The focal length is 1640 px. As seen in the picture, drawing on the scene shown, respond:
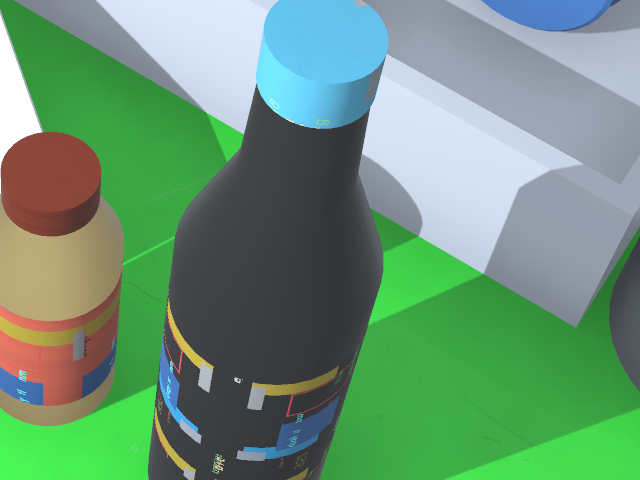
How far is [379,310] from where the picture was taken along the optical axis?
624 mm

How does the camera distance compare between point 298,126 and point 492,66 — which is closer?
point 298,126

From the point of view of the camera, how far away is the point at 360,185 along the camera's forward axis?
439 mm

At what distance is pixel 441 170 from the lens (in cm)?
61.0

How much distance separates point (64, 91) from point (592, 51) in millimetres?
228

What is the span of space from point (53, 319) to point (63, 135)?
0.060m

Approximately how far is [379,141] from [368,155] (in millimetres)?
11

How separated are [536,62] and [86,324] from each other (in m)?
0.264

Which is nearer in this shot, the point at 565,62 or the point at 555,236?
the point at 555,236

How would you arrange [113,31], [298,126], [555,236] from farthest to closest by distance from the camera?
[113,31], [555,236], [298,126]

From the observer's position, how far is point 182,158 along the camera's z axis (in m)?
0.651

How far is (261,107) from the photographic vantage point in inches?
15.80

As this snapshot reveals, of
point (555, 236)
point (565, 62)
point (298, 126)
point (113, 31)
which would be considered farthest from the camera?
point (565, 62)

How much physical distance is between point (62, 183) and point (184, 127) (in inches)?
6.84

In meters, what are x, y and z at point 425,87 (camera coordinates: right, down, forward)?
(0.038, -0.055, 0.591)

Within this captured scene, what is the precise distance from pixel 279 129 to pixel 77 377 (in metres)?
0.186

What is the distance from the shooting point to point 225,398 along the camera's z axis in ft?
1.567

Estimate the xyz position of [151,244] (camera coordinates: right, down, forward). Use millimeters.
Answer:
(-64, 2, 626)

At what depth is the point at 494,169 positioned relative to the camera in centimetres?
59.4

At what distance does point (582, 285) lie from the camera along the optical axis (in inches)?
24.10

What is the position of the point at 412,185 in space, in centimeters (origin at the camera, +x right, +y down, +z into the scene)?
(3.5, -2.1, 62.6)

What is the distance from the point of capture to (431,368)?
61.2cm
